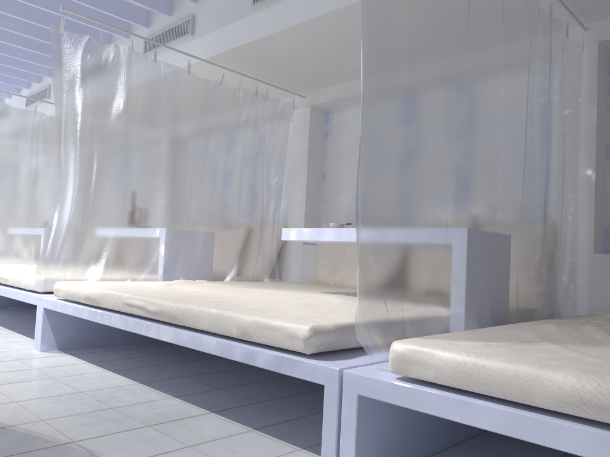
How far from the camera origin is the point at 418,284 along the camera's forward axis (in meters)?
1.75

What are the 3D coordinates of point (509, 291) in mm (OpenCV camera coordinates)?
(859, 267, 2223)

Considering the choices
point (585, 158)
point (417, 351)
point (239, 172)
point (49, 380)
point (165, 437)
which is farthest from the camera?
point (239, 172)

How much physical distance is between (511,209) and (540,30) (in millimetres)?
920

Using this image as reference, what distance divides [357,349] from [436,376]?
539mm

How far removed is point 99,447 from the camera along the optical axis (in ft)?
5.20

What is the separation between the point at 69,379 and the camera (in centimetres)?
235

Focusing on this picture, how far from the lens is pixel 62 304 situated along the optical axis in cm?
275

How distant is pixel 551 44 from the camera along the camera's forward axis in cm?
259

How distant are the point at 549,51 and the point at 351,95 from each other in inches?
70.6

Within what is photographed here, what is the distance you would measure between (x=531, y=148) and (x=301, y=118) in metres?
2.44

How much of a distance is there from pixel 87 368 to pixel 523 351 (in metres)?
2.10

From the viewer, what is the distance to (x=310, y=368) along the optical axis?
4.99 feet

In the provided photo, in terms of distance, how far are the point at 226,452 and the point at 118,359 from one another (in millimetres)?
1453

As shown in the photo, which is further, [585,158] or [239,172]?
[239,172]

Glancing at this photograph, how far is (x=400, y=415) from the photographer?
1.55m

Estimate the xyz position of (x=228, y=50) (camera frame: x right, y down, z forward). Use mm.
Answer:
(-529, -1233, 3650)

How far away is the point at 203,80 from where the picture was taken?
12.5ft

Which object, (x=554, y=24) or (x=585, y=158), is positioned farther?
(x=585, y=158)

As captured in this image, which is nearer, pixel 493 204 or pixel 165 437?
pixel 165 437

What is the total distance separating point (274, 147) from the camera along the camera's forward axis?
4.31m

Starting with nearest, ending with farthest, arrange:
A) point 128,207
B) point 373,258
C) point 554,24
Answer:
point 373,258 < point 554,24 < point 128,207

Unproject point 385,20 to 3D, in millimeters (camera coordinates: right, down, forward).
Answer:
(237, -615, 1560)
